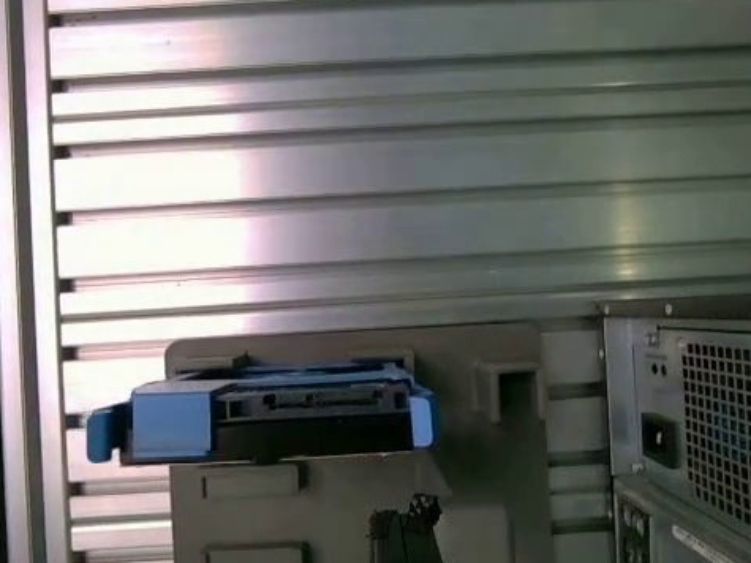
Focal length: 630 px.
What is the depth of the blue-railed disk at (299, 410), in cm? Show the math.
True span ≈ 11.2 cm
Edges: (89, 417), (436, 406)
Span in pixels = sqrt((436 - 89)^2 + (417 - 406)^2) = 347 px
Distance = focal length * true span / span in pixels = 630 * 11.2 / 347 = 20.3 cm
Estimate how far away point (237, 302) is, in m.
0.37
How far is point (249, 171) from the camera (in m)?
0.37
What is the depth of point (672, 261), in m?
0.37
